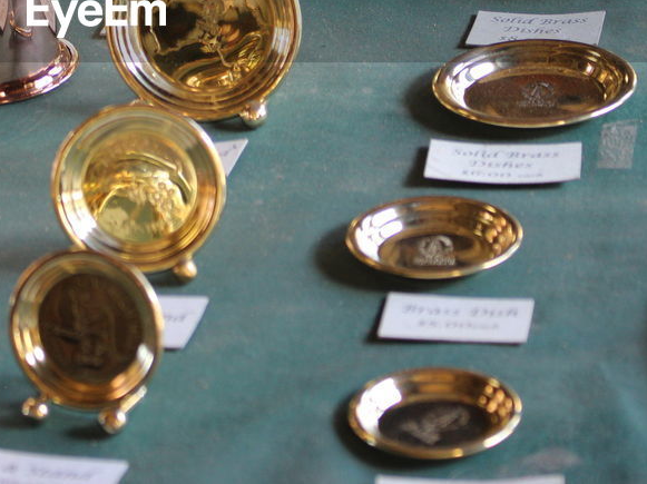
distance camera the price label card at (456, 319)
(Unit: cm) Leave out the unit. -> 81.6
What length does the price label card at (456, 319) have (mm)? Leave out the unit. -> 51
